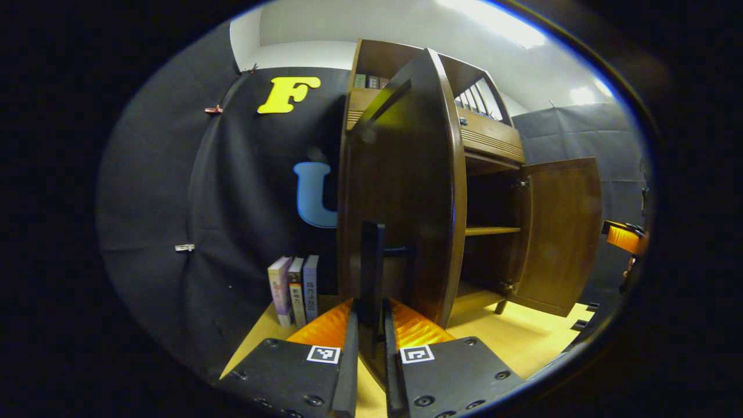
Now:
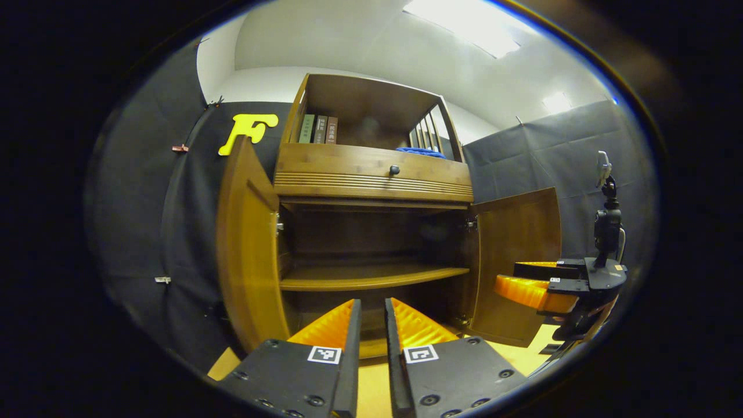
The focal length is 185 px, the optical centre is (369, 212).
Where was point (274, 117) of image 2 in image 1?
[316, 79]
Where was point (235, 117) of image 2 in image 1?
[274, 80]
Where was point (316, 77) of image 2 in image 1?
[368, 42]
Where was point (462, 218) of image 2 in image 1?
[513, 179]
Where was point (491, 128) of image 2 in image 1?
[523, 109]
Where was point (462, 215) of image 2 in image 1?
[513, 176]
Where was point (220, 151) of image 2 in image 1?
[260, 109]
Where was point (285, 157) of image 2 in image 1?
[356, 98]
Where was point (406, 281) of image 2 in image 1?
[470, 232]
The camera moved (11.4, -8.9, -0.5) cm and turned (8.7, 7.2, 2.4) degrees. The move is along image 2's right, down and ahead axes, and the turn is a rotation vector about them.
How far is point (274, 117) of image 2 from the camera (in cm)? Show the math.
In image 1: (316, 79)
Lens distortion: too large to triangulate
Depth by eye ≈ 81.6 cm
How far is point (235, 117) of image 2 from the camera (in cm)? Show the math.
In image 1: (274, 80)
Lens distortion: too large to triangulate
Depth by eye ≈ 71.2 cm
